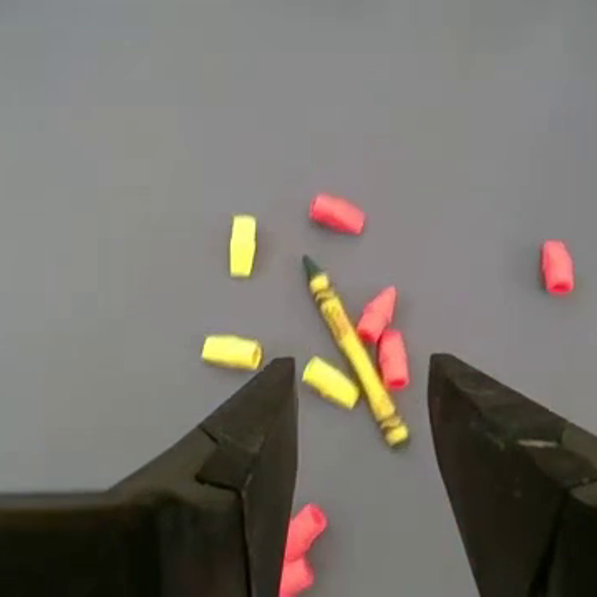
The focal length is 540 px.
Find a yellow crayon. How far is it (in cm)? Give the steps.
Position in the image: (382, 405)
Endpoints: (305, 255), (401, 443)
Apparent span = sqrt((401 - 305)**2 + (443 - 255)**2) = 211 px
Physical span ~ 9.0 cm
Distance = focal length * physical span / apparent span = 540 * 9.0 / 211 = 23.0 cm
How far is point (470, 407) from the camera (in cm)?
8.2
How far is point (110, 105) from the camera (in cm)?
27.0
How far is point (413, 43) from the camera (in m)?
0.287
